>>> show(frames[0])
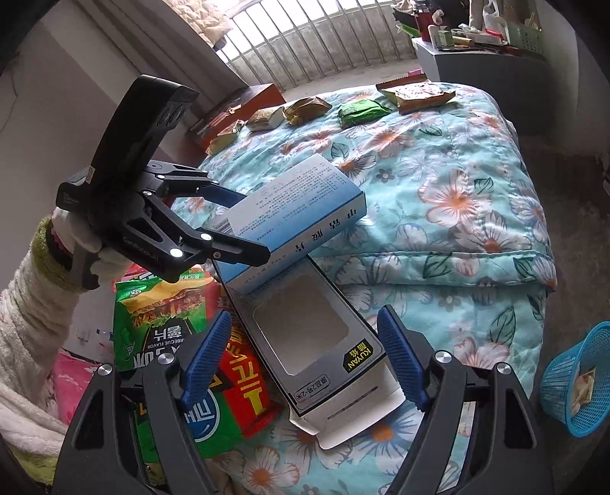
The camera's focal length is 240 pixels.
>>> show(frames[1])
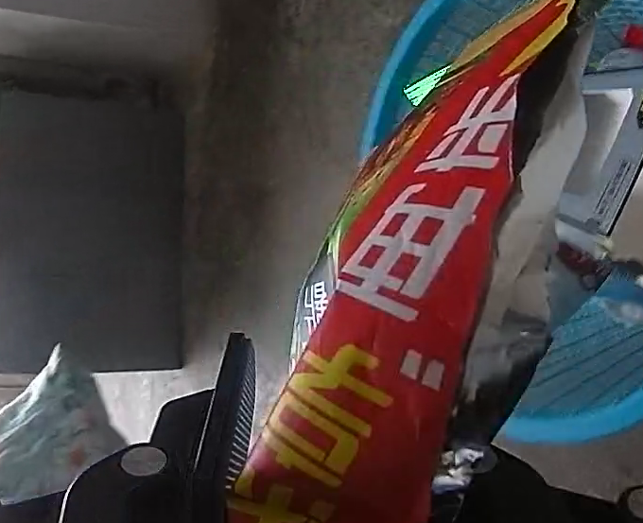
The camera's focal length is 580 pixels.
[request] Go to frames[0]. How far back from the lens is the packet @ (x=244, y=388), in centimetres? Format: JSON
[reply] {"value_cm": 14.9}
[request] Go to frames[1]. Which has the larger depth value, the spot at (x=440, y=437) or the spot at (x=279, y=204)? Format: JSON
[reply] {"value": "spot at (x=279, y=204)"}
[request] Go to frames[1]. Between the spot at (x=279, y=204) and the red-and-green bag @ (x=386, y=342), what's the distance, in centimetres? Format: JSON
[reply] {"value_cm": 79.9}
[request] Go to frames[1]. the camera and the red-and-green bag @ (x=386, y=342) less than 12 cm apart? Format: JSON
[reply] {"value": true}
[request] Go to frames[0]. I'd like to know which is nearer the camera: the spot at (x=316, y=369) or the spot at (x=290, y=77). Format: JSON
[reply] {"value": "spot at (x=316, y=369)"}
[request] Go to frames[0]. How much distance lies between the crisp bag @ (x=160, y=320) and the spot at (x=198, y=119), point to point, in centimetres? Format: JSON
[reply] {"value_cm": 145.2}
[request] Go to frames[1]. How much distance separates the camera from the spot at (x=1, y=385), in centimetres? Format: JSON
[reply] {"value_cm": 216.3}
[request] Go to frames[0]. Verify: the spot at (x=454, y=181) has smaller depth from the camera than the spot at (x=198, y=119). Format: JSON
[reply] {"value": true}
